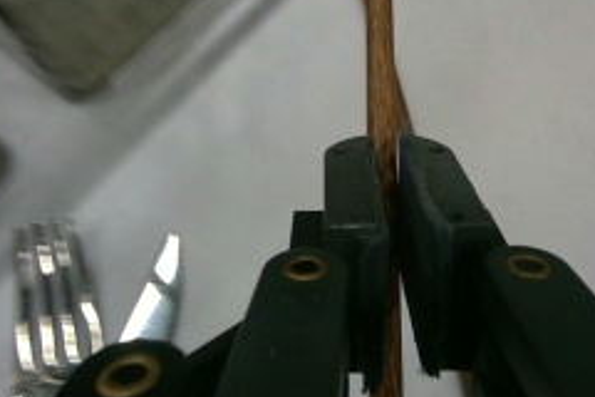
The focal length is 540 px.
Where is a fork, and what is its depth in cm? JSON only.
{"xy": [55, 323], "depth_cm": 16.0}
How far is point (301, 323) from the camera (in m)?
0.060
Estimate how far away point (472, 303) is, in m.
0.075
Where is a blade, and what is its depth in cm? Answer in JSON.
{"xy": [152, 323], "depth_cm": 16.3}
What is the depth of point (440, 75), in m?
0.207
